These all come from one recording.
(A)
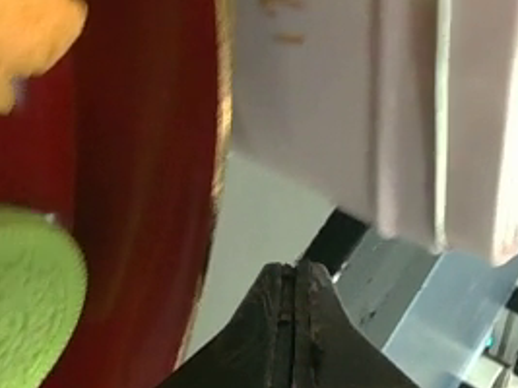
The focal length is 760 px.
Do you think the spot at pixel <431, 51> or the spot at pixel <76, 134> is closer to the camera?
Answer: The spot at pixel <431, 51>
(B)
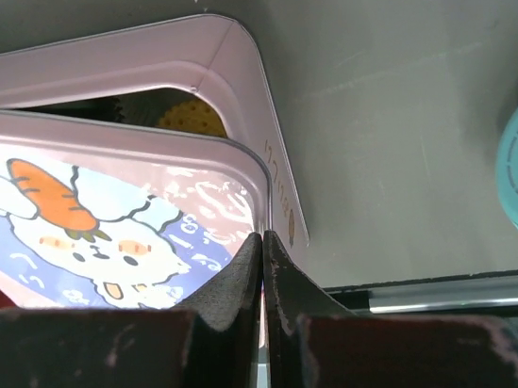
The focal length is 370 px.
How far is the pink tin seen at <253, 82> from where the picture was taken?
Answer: 153 mm
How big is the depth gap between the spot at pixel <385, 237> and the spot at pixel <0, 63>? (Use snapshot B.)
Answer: 72 mm
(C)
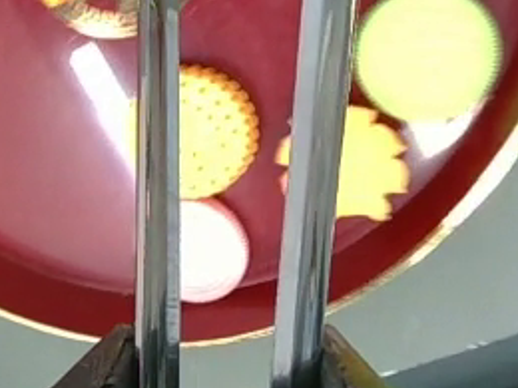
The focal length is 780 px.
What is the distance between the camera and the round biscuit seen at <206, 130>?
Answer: 275 mm
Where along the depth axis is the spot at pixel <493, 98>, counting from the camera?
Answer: 260 mm
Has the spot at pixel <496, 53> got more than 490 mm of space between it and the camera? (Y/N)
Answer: N
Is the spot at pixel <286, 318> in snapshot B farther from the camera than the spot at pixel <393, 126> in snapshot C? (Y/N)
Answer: N
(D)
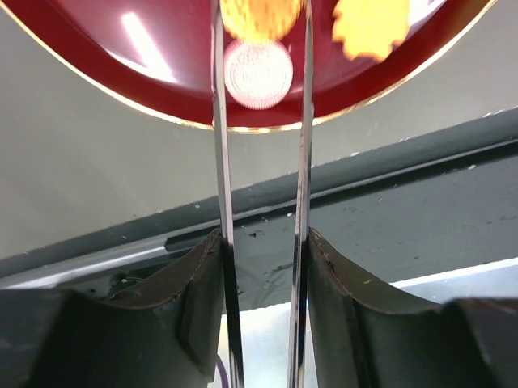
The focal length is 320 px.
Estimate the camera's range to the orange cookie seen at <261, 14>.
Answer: 177 mm
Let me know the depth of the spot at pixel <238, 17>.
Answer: 178 mm
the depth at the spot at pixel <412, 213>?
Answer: 273 mm
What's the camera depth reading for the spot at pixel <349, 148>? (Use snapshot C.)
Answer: 266 mm
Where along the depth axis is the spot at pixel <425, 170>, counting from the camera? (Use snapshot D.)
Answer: 258 mm
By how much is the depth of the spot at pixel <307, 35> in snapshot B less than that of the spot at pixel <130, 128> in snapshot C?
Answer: 134 mm
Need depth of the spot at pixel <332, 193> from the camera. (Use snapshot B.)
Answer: 230 mm
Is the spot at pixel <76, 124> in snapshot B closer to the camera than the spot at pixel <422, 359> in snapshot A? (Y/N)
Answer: Y
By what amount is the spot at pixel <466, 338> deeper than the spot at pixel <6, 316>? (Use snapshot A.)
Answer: 531 mm
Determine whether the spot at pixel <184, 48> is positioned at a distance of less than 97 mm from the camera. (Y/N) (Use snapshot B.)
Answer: N
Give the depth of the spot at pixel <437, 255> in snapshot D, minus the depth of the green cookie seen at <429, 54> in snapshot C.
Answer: 41 mm
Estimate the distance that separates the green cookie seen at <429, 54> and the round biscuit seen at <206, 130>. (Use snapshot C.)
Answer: 79 mm
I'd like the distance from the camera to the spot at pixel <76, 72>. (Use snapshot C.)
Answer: 290 mm
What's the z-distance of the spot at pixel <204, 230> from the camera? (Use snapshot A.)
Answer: 138 mm
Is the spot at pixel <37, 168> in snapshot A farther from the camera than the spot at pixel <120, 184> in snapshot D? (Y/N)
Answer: N
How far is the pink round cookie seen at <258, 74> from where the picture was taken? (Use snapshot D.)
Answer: 201 mm
